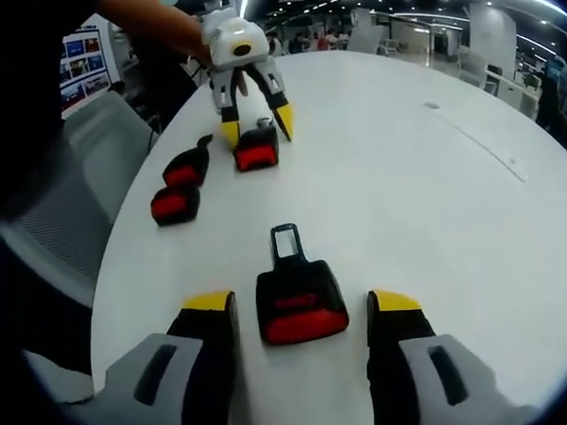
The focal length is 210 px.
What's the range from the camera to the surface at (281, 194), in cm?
About 21.7 cm.

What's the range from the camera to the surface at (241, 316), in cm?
About 13.5 cm.

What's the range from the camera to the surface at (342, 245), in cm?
About 16.2 cm.

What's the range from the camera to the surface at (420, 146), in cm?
About 23.9 cm.

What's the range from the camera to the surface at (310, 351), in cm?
About 11.1 cm.

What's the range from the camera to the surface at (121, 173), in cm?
About 37.0 cm.

